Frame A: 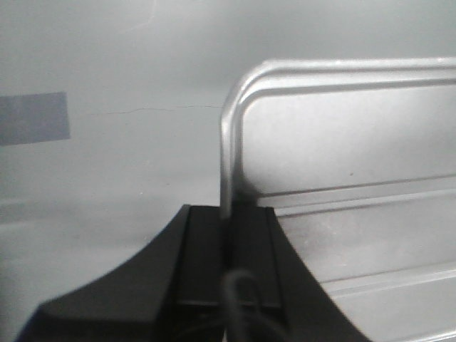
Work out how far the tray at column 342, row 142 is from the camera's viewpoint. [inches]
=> 5.3
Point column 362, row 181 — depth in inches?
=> 5.6
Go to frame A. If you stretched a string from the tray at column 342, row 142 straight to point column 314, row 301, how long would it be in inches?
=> 3.1
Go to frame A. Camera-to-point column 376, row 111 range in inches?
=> 5.3
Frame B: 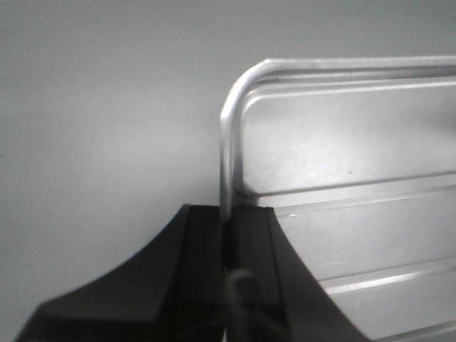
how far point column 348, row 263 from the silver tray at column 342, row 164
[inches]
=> 1.8
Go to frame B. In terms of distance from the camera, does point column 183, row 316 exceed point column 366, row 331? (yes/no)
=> no
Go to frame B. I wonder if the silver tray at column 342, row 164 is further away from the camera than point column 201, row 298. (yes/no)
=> yes
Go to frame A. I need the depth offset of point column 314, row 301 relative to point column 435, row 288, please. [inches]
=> -4.6
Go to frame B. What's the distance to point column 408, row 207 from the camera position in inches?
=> 5.8
